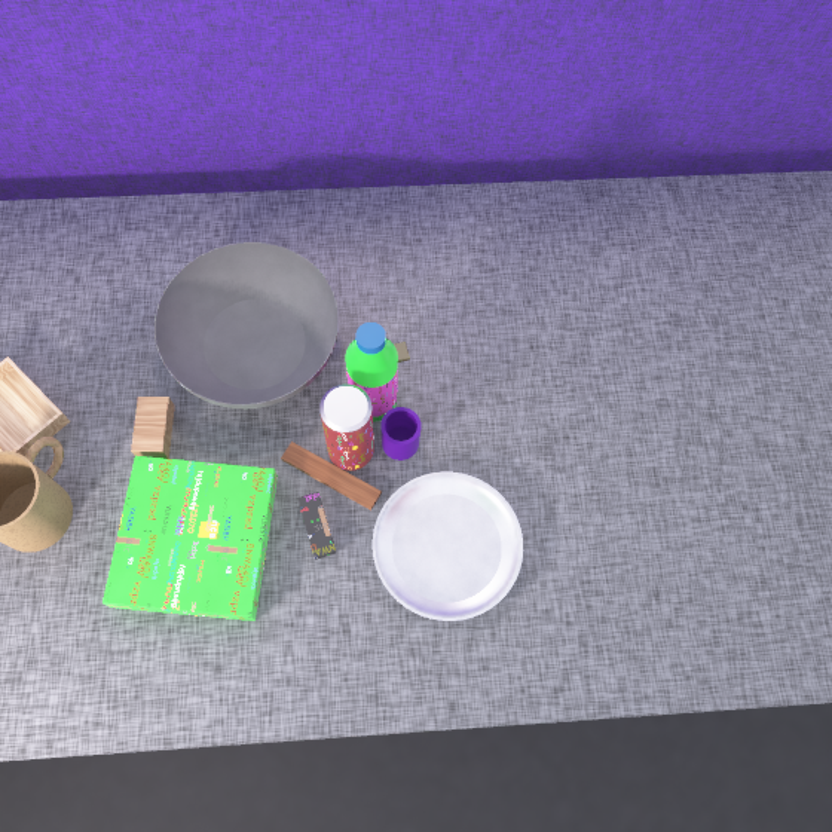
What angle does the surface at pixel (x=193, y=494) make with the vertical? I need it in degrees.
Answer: approx. 90°
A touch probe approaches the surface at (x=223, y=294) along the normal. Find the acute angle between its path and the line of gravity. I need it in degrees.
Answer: approx. 37°
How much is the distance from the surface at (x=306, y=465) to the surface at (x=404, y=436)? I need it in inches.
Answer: approx. 4.6 inches
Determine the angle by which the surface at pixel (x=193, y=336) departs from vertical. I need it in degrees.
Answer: approx. 54°
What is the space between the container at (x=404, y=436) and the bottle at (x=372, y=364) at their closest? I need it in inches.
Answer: approx. 0.5 inches
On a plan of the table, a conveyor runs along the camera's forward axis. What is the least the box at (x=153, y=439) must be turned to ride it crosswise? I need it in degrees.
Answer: approx. 90°
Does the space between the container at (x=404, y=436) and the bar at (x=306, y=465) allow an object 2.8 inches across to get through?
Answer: no
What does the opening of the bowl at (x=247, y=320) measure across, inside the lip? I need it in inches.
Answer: approx. 8.2 inches
